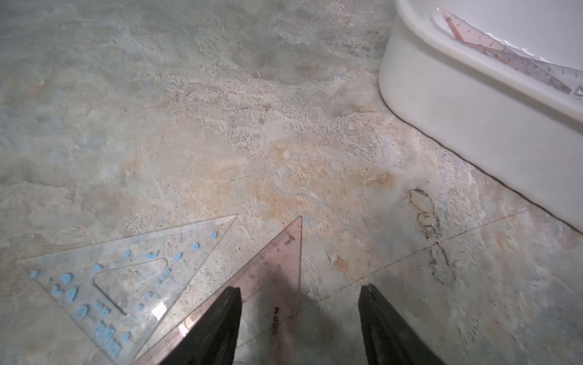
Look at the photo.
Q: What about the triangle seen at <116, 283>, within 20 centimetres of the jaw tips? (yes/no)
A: Yes
